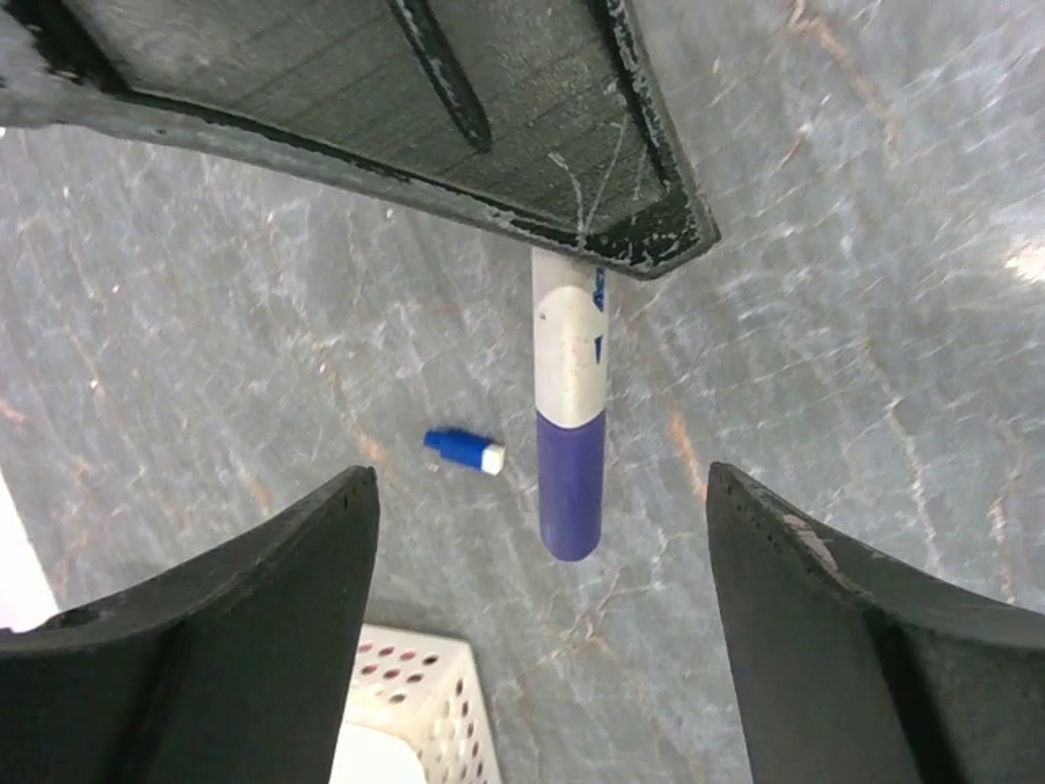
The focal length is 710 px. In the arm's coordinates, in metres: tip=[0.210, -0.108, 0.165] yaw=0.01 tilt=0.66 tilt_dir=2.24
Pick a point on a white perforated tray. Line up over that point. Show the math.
White perforated tray: pixel (415, 701)
Spot straight below the gripper: (710, 309)
Offset right in the image ≈ -0.119 m
Offset up in the image ≈ -0.202 m
Image right, in the arm's axes = (cos(yaw), sin(yaw)) = (cos(0.01), sin(0.01)) = (1.000, 0.010)
Image up, in the arm's axes = (-sin(yaw), cos(yaw)) = (-0.010, 1.000)
Move = offset right × image right + offset up × image up = -0.119 × (1.000, 0.010) + (-0.202) × (-0.010, 1.000) = (-0.117, -0.203) m
New position = tip + move = (0.210, -0.108) + (-0.117, -0.203) = (0.093, -0.311) m
Length of the move = √((-0.117)² + (-0.203)²) = 0.234 m
Lined up to begin with (within 0.02 m)? 0.234 ≥ 0.02, so no
